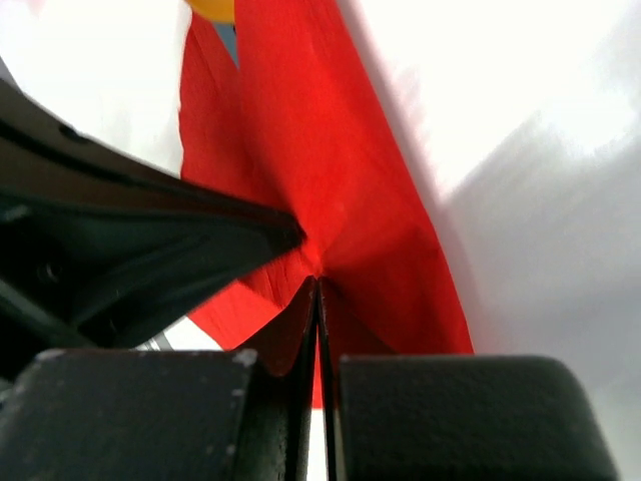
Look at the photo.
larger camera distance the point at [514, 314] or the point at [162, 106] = The point at [162, 106]
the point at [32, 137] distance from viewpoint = 11 cm
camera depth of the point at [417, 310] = 13 cm
